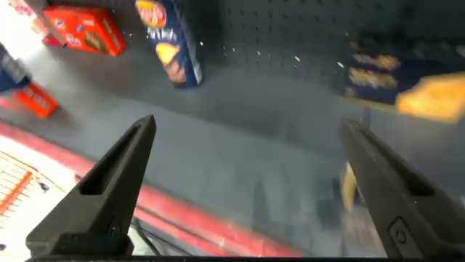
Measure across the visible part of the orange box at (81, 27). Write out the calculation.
Actual size ≈ 17.2 cm
Edges: (51, 22), (120, 34)
Size in pixels = √((120 − 51)² + (34 − 22)²) = 70 px
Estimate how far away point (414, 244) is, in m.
0.070
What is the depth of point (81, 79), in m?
0.534
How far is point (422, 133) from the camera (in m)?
0.363
